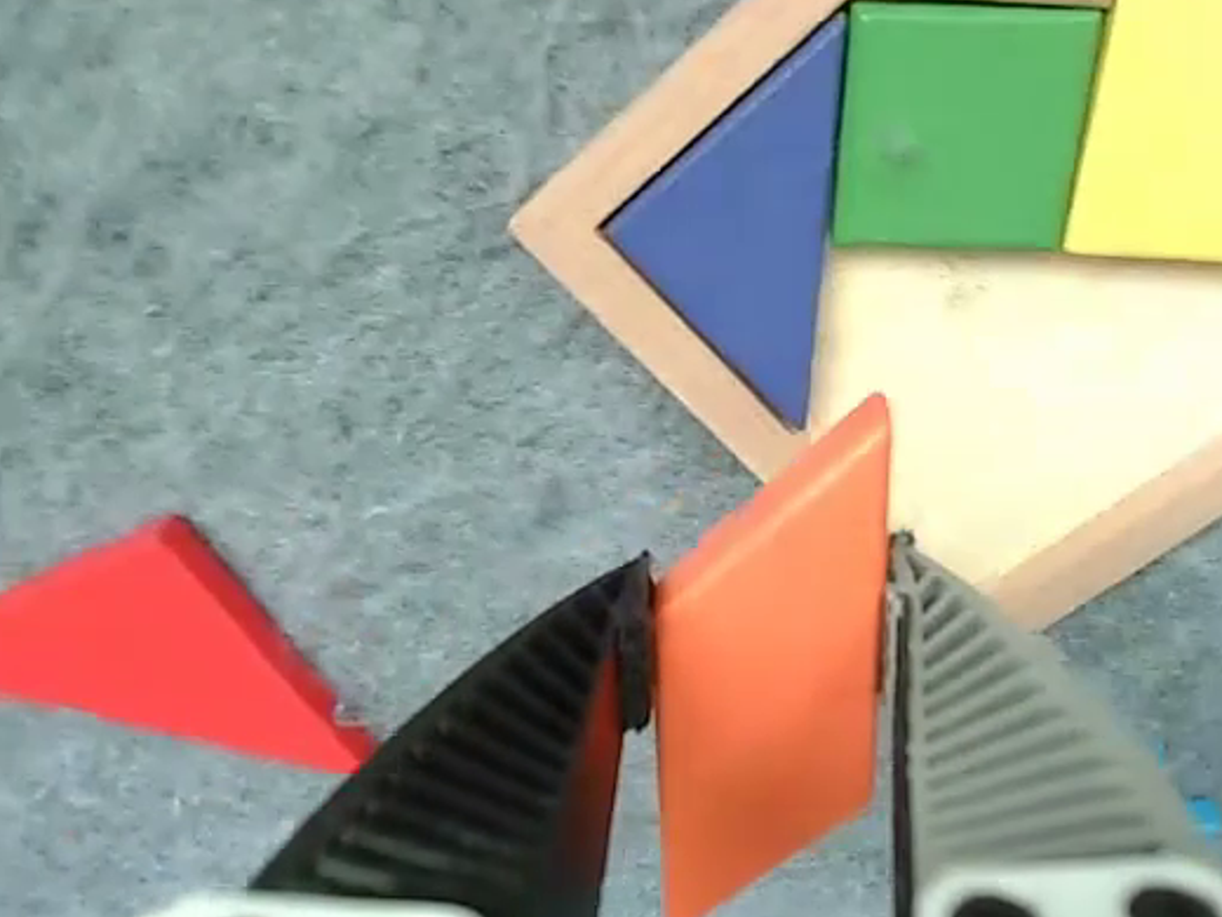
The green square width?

I'd say 1.4in.

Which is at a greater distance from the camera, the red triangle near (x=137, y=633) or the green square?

It would be the red triangle.

